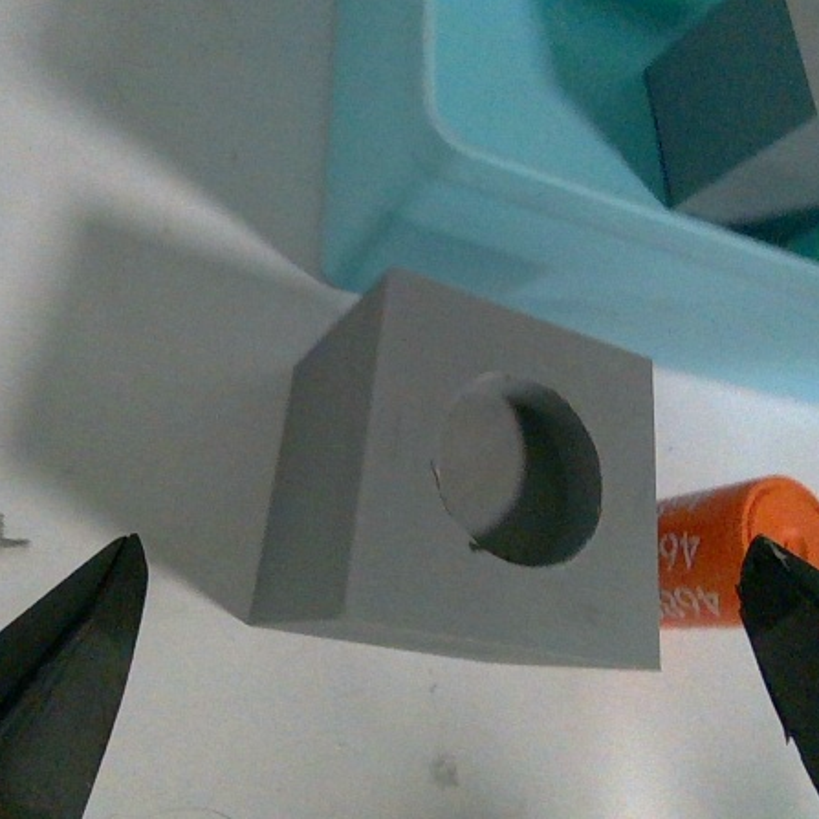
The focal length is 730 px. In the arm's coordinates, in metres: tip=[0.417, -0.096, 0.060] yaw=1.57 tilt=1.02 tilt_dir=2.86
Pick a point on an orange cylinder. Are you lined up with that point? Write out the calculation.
Orange cylinder: at (728, 552)
Where the gripper would land if lowered straight down: (187, 637)
Gap right in the picture ≈ 0.144 m
Gap up in the picture ≈ 0.026 m
Picture right, in the arm's axes = (cos(yaw), sin(yaw)) = (cos(1.57), sin(1.57)) = (0.001, 1.000)
Picture up, in the arm's axes = (-sin(yaw), cos(yaw)) = (-1.000, 0.001)
Move = gap right × picture right + gap up × picture up = 0.144 × (0.001, 1.000) + 0.026 × (-1.000, 0.001) = (-0.026, 0.144) m
New position = tip + move = (0.417, -0.096) + (-0.026, 0.144) = (0.391, 0.048) m
Length of the move = √((-0.026)² + 0.144²) = 0.146 m
Lined up (within 0.02 m)? 0.146 ≥ 0.02, so no
